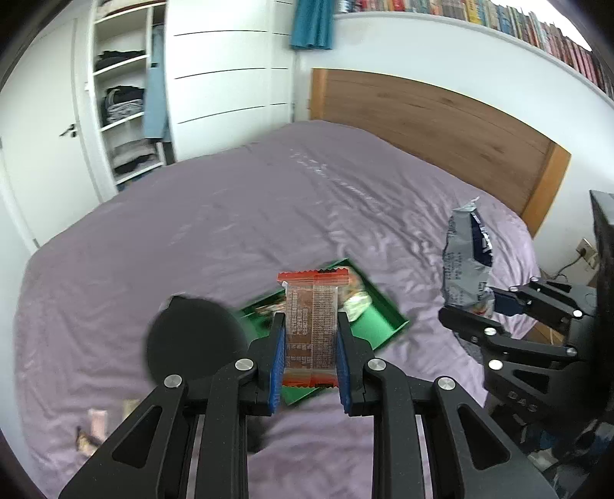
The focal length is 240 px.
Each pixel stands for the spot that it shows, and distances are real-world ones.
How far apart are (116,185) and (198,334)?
57.70 inches

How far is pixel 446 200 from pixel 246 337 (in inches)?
28.82

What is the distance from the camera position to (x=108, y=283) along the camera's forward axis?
477 millimetres

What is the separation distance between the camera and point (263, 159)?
996 millimetres

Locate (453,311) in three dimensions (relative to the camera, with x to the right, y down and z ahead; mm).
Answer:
(103, 37, 142)

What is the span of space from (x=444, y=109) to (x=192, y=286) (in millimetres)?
1217

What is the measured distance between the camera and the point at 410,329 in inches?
18.38

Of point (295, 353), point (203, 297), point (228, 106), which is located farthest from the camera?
point (228, 106)

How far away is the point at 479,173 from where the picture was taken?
0.83 m

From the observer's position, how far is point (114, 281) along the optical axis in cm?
48.2

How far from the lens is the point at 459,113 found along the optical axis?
2.468 ft

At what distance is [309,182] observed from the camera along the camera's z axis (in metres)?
0.86

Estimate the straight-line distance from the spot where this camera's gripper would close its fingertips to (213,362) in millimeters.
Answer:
138

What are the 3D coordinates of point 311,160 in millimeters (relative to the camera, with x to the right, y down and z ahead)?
(9, -432, 972)

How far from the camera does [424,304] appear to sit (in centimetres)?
50.6

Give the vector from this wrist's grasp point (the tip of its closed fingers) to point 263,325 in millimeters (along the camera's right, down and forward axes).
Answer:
(-94, 103, 339)

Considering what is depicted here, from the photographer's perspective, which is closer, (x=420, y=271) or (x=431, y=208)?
(x=420, y=271)

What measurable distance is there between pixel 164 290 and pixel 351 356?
1.779 feet

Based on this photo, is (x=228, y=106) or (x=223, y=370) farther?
(x=228, y=106)

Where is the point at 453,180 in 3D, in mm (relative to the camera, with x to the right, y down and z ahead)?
(523, -287, 707)

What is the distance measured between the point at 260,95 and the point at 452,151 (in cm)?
126.7

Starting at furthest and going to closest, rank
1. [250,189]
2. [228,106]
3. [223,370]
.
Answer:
[228,106]
[250,189]
[223,370]

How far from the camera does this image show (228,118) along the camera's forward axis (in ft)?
4.20

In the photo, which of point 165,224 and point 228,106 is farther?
point 228,106

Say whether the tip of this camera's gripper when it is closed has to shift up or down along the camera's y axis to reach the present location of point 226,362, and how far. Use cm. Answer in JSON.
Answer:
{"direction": "down", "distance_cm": 6.7}

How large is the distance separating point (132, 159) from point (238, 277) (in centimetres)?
132.1

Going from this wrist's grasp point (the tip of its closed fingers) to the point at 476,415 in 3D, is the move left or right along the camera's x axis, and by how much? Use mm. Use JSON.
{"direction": "right", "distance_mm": 50}
